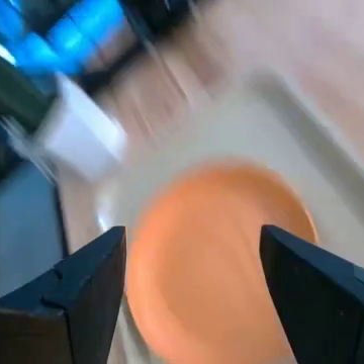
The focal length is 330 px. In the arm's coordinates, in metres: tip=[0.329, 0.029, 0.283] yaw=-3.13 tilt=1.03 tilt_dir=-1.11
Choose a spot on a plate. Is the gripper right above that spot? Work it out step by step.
Plate: pixel (215, 264)
Spot straight below the gripper: (354, 324)
Gap right in the picture ≈ -0.138 m
Gap up in the picture ≈ 0.079 m
Picture right, in the arm's axes = (cos(yaw), sin(yaw)) = (cos(-3.13), sin(-3.13)) = (-1.000, -0.012)
Picture up, in the arm's axes = (-sin(yaw), cos(yaw)) = (0.012, -1.000)
Move = gap right × picture right + gap up × picture up = -0.138 × (-1.000, -0.012) + 0.079 × (0.012, -1.000) = (0.139, -0.077) m
Target = tip + move = (0.329, 0.029) + (0.139, -0.077) = (0.468, -0.048) m
Distance to move = √(0.139² + (-0.077)²) = 0.159 m
Lined up (within 0.02 m)? 0.159 ≥ 0.02, so no
